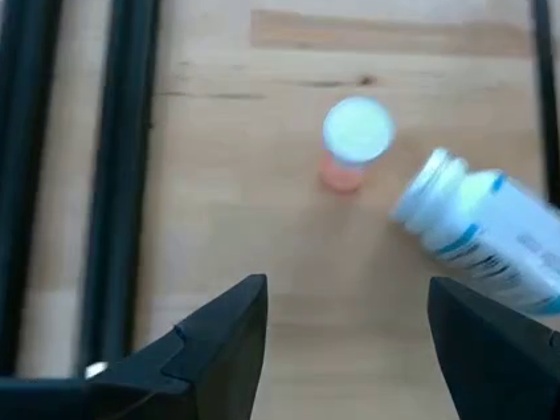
If the picture were mirrored horizontally, on which side of the white cap at (x=359, y=123) would the white-capped medicine bottle at (x=520, y=253) show up, left or right? left
In a photo editor, should I drag the white-capped medicine bottle at (x=520, y=253) right or left to bring it horizontally closer to the white cap at (x=359, y=123)? left
Discarding the one that sits higher in the picture, which of the white cap at (x=359, y=123) or the white-capped medicine bottle at (x=520, y=253) is kept? the white-capped medicine bottle
